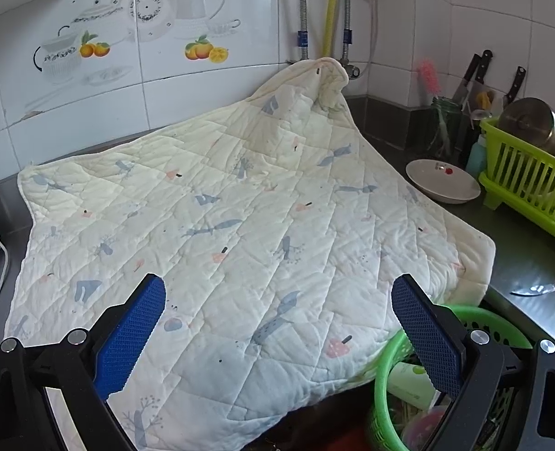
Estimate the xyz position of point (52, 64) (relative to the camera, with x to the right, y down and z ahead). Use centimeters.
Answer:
(-44.5, -29.9, 35.1)

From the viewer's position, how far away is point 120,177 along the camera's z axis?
529mm

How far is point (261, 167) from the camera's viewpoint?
586 millimetres

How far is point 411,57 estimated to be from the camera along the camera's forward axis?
60.4cm

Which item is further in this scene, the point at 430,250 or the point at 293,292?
the point at 430,250

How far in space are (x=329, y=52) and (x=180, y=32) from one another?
384 mm

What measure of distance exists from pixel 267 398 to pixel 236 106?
56.6cm

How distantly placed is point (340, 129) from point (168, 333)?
552mm

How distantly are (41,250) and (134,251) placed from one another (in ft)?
0.698

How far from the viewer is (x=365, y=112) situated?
2.629ft

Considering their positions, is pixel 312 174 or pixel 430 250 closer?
pixel 430 250

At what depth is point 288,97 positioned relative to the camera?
545 millimetres

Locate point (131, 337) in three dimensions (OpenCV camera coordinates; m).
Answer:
(-0.050, 0.040, 0.084)

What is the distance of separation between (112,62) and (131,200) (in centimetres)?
28.9

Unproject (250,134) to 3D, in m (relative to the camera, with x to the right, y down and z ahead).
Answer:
(-0.060, -0.196, 0.592)

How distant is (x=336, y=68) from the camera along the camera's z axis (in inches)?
19.64

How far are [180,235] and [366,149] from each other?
435 millimetres

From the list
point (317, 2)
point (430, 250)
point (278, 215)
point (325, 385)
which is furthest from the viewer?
point (317, 2)

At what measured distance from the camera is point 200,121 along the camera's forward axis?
56.4cm

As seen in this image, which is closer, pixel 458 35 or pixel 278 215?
pixel 278 215

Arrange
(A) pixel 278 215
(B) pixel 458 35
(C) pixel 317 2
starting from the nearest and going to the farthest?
(A) pixel 278 215 < (C) pixel 317 2 < (B) pixel 458 35

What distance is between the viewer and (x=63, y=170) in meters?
0.451

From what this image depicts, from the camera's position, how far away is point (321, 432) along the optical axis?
442mm
